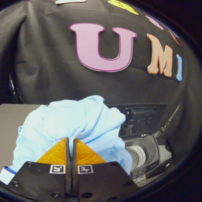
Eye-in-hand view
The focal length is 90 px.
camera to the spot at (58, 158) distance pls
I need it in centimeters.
7.2
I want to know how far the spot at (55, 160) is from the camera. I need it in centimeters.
6.8
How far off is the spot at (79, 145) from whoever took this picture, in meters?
0.110
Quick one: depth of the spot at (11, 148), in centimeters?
16.3
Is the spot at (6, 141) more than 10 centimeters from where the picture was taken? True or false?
True
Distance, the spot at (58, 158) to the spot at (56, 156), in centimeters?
0.6
